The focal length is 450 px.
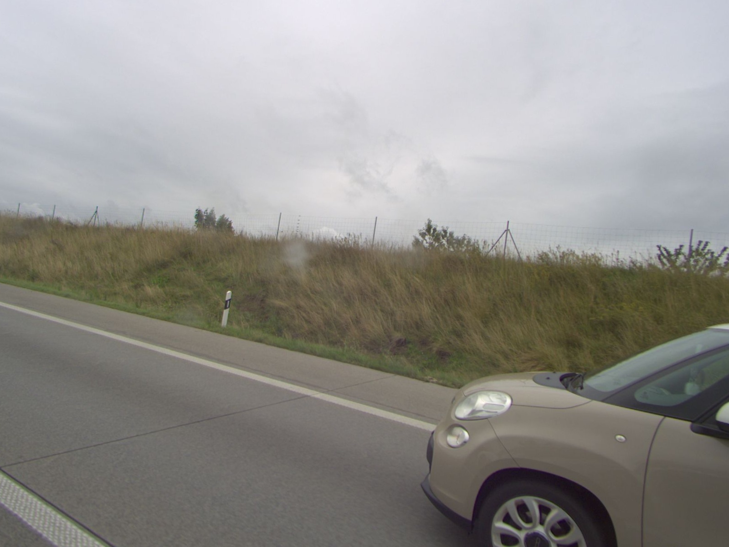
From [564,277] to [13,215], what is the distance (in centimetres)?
3637

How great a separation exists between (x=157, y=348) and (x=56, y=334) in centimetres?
174

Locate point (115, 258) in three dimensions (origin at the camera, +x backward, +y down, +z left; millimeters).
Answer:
(-21894, -744, 12523)

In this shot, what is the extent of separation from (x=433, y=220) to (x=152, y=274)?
1475cm

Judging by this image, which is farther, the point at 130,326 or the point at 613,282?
the point at 613,282

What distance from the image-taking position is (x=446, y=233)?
82.6ft

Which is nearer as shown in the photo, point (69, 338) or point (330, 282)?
point (69, 338)

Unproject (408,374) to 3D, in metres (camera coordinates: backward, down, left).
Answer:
(-8.81, 1.90, -0.85)

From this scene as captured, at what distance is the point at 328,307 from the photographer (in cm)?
1508

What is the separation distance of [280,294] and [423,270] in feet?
17.1

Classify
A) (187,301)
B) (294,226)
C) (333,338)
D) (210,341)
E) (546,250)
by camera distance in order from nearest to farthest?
1. (210,341)
2. (333,338)
3. (546,250)
4. (187,301)
5. (294,226)

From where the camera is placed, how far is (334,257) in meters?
18.1

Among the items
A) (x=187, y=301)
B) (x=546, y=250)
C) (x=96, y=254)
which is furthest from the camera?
(x=96, y=254)

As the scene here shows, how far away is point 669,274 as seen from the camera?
43.3ft

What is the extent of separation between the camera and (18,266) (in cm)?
2314

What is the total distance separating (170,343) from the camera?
8661mm

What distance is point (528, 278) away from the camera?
14331 millimetres

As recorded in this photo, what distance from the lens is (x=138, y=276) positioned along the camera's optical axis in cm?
2031

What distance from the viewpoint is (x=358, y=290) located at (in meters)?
15.4

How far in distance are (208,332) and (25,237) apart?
79.6 ft

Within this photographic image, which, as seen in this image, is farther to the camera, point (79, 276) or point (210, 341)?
point (79, 276)

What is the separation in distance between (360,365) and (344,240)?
9990mm

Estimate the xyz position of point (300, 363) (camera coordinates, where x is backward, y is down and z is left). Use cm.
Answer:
(-838, 164, 121)
